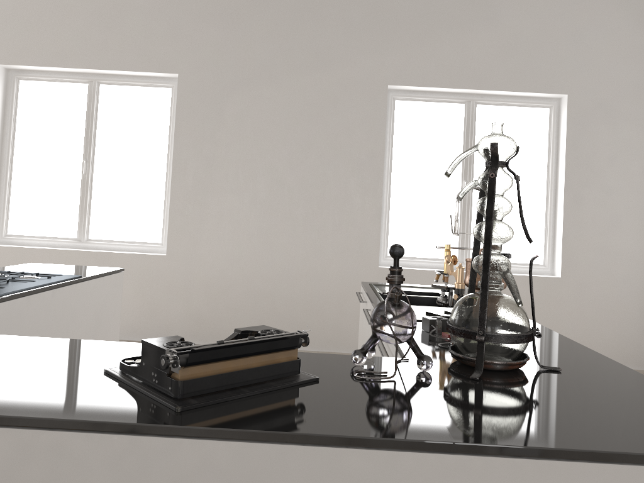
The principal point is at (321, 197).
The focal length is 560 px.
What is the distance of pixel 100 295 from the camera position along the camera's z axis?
10.0 feet

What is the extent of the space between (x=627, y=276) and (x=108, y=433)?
548 centimetres

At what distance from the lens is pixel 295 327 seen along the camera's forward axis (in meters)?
5.32

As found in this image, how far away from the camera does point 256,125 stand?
17.7 feet

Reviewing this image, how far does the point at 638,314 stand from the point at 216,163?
4299 millimetres

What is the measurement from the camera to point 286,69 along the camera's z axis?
543 centimetres

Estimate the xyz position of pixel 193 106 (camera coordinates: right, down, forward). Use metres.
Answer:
(-1.25, -0.88, 5.42)

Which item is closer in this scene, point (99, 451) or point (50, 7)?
point (99, 451)

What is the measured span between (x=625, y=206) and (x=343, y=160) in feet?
9.01

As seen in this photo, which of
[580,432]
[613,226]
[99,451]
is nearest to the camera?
[99,451]

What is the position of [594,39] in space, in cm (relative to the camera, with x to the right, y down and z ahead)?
(266, -153, 542)

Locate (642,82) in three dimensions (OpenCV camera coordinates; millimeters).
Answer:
(3110, -1116, 5397)

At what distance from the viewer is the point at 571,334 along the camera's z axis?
17.4ft

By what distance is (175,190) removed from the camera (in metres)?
5.38

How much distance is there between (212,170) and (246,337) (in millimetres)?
4216

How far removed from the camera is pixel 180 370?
3.51 feet

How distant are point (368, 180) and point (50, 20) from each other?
138 inches

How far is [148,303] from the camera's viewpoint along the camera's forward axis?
534 cm

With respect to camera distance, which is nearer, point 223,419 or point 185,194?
point 223,419

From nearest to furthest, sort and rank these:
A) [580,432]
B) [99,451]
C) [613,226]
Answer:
[99,451] → [580,432] → [613,226]

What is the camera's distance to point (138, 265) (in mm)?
5356

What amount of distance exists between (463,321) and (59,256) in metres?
4.89

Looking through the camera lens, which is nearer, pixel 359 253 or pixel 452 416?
pixel 452 416
